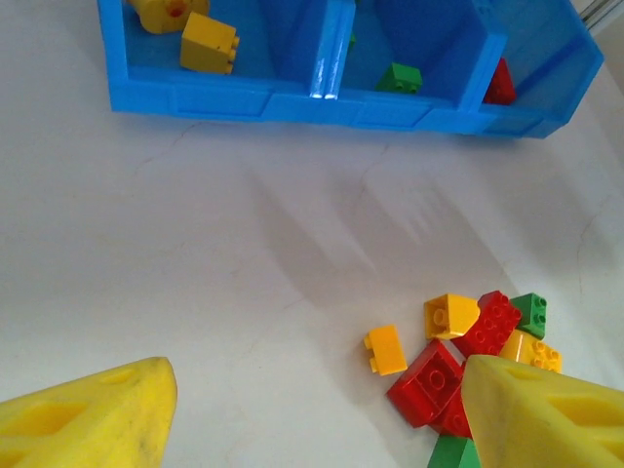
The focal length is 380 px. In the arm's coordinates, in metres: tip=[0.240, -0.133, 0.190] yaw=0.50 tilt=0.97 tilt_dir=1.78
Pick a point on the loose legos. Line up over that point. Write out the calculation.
Loose legos: at (469, 346)
Spot straight below the gripper: (214, 405)
Offset right in the image ≈ 0.193 m
Offset up in the image ≈ 0.043 m
Image right, in the arm's axes = (cos(yaw), sin(yaw)) = (cos(0.50), sin(0.50)) = (0.878, 0.479)
Image up, in the arm's axes = (-sin(yaw), cos(yaw)) = (-0.479, 0.878)
Move = offset right × image right + offset up × image up = 0.193 × (0.878, 0.479) + 0.043 × (-0.479, 0.878) = (0.149, 0.130) m
Target = tip + move = (0.240, -0.133) + (0.149, 0.130) = (0.389, -0.003) m
Distance to move = √(0.149² + 0.130²) = 0.198 m
Lined up before the move (within 0.02 m)? 0.198 ≥ 0.02, so no
